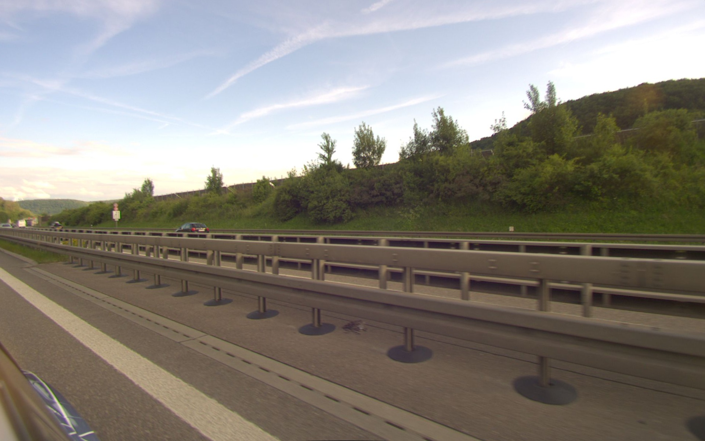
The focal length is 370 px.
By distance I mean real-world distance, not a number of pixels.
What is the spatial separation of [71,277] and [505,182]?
2492 centimetres

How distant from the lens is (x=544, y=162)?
931 inches

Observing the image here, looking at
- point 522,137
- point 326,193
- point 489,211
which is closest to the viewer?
point 489,211

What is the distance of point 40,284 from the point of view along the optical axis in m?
9.29

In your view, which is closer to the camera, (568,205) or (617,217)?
(617,217)

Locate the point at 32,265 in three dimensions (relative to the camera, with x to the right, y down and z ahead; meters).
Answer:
(-11.58, 1.66, 13.46)

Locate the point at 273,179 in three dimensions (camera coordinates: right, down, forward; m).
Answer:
(-11.08, -5.79, 55.31)

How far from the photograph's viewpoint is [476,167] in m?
28.1

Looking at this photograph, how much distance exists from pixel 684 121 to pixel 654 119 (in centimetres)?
145

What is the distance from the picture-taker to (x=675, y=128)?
23.0 m

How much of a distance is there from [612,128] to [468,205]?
11002mm

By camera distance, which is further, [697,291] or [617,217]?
[617,217]

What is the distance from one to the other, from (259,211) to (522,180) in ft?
99.7

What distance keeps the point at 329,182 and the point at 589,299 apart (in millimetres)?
34391

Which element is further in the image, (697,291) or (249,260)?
(249,260)

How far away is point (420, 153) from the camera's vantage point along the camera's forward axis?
35.5 m

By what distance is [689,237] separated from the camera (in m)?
15.9

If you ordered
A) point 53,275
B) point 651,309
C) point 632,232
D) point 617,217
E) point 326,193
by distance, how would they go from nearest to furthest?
point 651,309, point 53,275, point 632,232, point 617,217, point 326,193

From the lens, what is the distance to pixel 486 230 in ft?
82.1

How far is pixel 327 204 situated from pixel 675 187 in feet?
82.7

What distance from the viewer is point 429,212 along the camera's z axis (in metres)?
29.8

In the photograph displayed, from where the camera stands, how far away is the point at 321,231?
3118 cm

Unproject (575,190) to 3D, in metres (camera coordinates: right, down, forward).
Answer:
(14.30, -1.74, 22.94)
